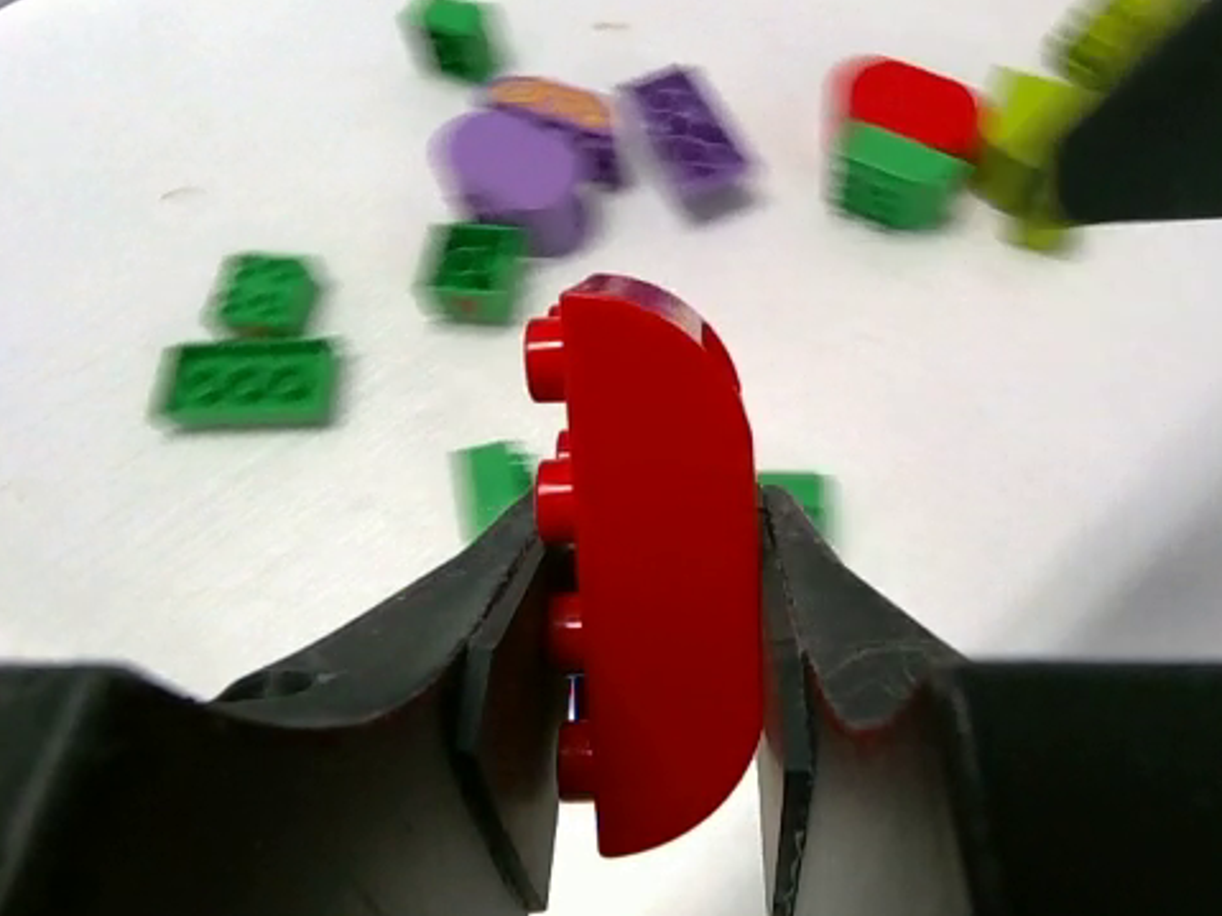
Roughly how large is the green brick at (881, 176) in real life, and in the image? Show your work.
Physical span ≈ 4.7 cm
Edge pixels: (836, 160), (946, 201)
Span in pixels = sqrt((946 - 836)^2 + (201 - 160)^2) = 117 px
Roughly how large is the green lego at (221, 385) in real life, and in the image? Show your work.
Physical span ≈ 6.7 cm
Edge pixels: (158, 387), (337, 382)
Span in pixels = sqrt((337 - 158)^2 + (387 - 382)^2) = 179 px
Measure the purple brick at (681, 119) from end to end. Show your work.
Physical span ≈ 6.6 cm
Edge pixels: (656, 72), (728, 207)
Span in pixels = sqrt((728 - 656)^2 + (207 - 72)^2) = 153 px
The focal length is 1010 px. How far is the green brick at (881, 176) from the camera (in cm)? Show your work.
Distance = focal length * physical span / span in pixels = 1010 * 4.7 / 117 = 40.6 cm
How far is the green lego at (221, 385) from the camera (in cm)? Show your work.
Distance = focal length * physical span / span in pixels = 1010 * 6.7 / 179 = 37.8 cm
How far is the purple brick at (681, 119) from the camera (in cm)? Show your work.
Distance = focal length * physical span / span in pixels = 1010 * 6.6 / 153 = 43.6 cm
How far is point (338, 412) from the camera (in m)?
0.38
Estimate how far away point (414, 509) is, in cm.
36.1
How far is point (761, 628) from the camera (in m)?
0.11
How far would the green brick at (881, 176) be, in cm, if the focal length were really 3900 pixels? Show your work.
Distance = focal length * physical span / span in pixels = 3900 * 4.7 / 117 = 156.7 cm
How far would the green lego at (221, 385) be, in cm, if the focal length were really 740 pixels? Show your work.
Distance = focal length * physical span / span in pixels = 740 * 6.7 / 179 = 27.7 cm
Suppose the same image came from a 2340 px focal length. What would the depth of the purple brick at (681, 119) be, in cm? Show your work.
Distance = focal length * physical span / span in pixels = 2340 * 6.6 / 153 = 100.9 cm
